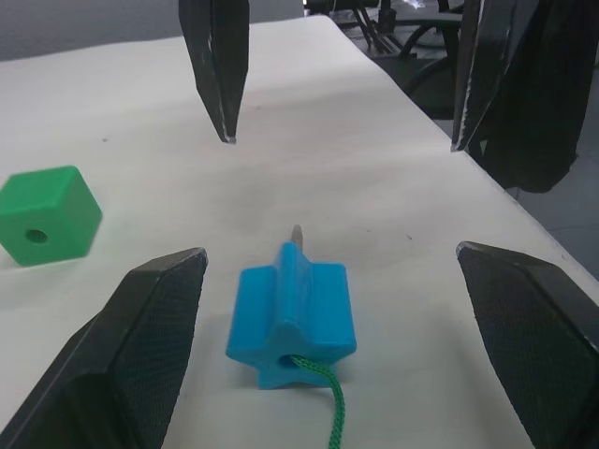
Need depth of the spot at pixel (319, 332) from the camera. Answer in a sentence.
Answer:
In camera coordinates, the spot at pixel (319, 332) has a depth of 9.0 cm.
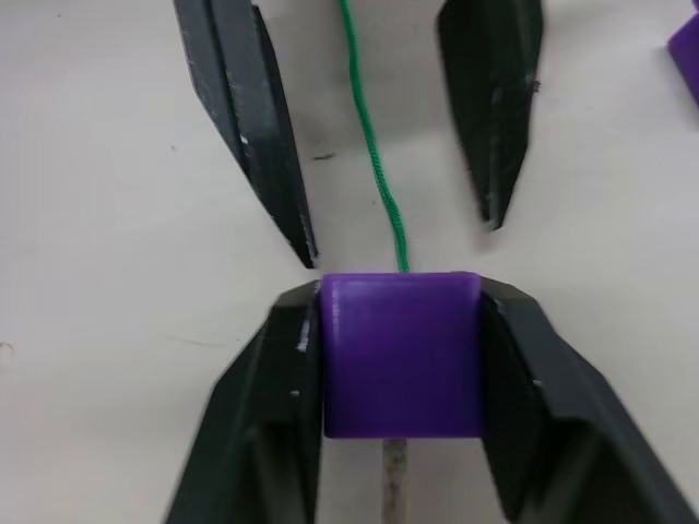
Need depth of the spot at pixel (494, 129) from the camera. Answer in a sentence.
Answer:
In camera coordinates, the spot at pixel (494, 129) has a depth of 8.7 cm.
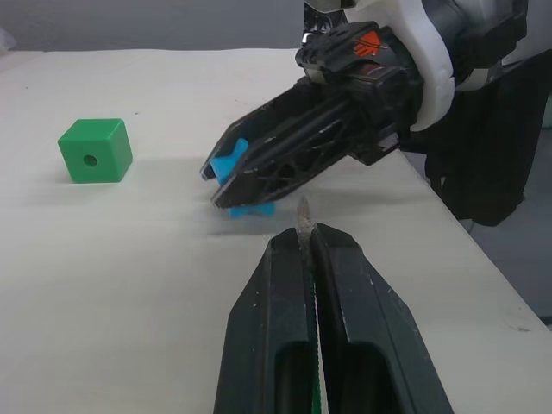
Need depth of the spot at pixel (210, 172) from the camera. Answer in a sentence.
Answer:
In camera coordinates, the spot at pixel (210, 172) has a depth of 18.7 cm.
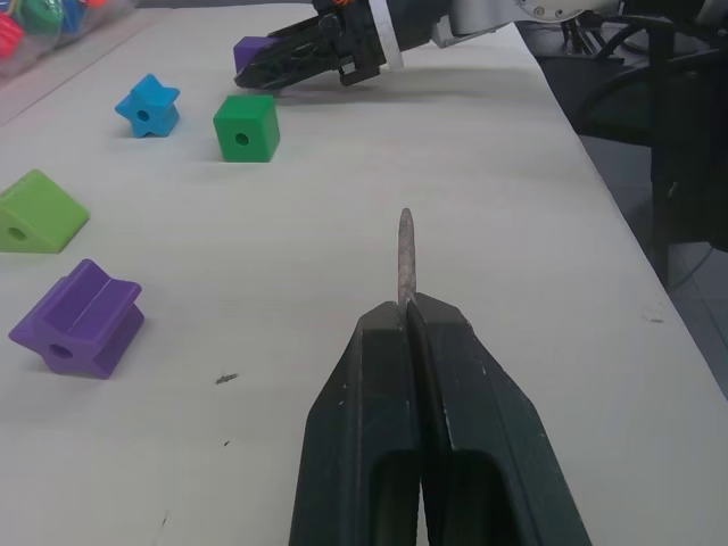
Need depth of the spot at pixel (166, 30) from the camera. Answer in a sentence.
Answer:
In camera coordinates, the spot at pixel (166, 30) has a depth of 48.1 cm.
